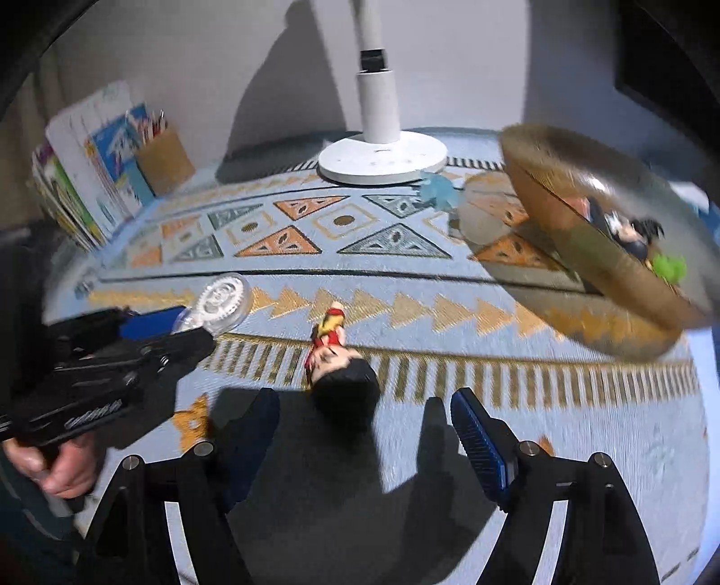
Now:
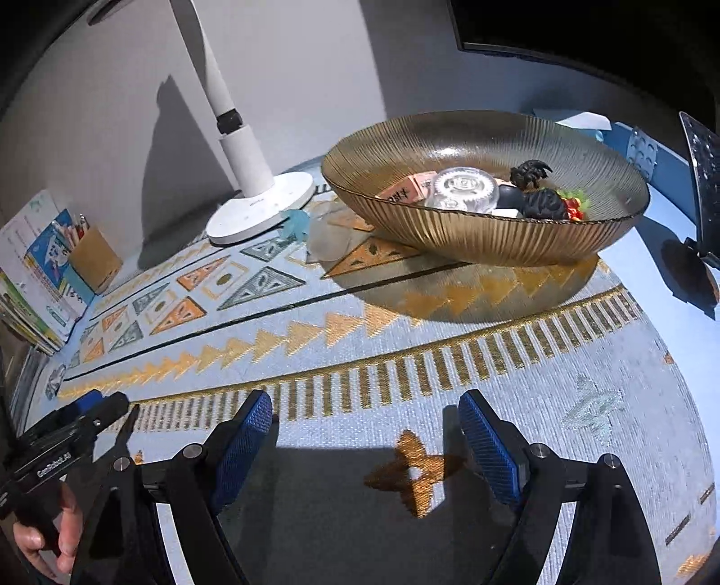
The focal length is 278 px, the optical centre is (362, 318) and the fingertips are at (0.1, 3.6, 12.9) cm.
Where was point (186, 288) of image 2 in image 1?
[288, 216]
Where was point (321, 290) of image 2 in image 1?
[470, 272]
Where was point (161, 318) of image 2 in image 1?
[252, 241]
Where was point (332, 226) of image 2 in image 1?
[473, 206]
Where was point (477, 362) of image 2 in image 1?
[599, 389]
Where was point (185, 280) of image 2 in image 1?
[287, 207]
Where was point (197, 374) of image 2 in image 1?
[308, 321]
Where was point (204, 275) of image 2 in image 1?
[314, 208]
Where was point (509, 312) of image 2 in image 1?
[623, 354]
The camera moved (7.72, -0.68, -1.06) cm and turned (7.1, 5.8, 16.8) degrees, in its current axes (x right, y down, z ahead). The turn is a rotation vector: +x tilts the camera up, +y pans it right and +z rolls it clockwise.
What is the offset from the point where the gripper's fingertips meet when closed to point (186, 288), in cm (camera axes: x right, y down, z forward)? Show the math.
In image 1: (288, 216)
Lens distortion: too large to triangulate
Estimated depth ≈ 26.2 cm
Right of the camera ≈ -19.6 cm
Down from the camera ≈ -3.3 cm
From the fingertips = (right, down, depth) - fingertips = (-19.6, -3.3, 26.2) - (0.1, 3.6, 12.9) = (-19.7, -6.9, 13.3) cm
Would the fingertips close on that exact spot? no
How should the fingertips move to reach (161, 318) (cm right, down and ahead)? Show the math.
In image 1: (252, 241)
Lens distortion: too large to triangulate
Estimated depth ≈ 24.0 cm
Right of the camera ≈ -21.5 cm
Down from the camera ≈ 0.0 cm
From the fingertips = (right, down, depth) - fingertips = (-21.5, 0.0, 24.0) - (0.1, 3.6, 12.9) = (-21.6, -3.6, 11.1) cm
Would the fingertips close on that exact spot? no
